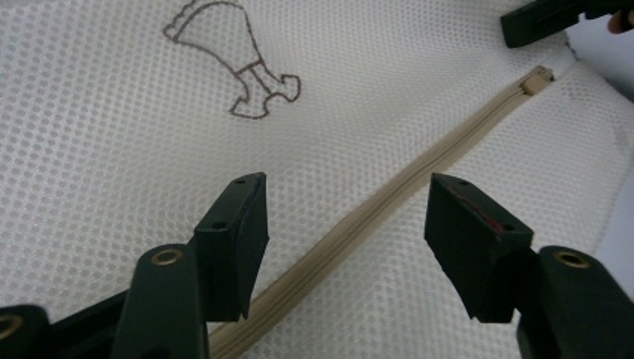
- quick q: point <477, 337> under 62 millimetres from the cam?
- no
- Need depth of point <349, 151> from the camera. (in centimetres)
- Depth: 17.8 centimetres.
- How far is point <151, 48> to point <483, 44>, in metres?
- Approximately 0.227 metres.
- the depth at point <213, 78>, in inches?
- The depth is 7.0 inches.
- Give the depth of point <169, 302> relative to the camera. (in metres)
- About 0.056 metres from the camera.
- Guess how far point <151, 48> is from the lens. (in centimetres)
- Somewhere near 17.0 centimetres.
